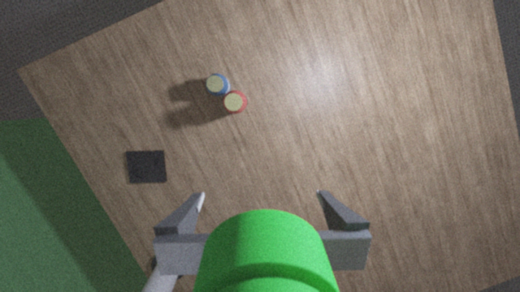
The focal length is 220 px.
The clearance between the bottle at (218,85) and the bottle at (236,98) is 0.6 cm.
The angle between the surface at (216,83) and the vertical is 89°.
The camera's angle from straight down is 11°.
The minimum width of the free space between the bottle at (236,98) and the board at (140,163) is 18.7 cm.
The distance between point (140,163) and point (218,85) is 28.2 cm.
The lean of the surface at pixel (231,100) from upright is 90°.
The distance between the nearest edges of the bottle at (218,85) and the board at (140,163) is 18.0 cm.
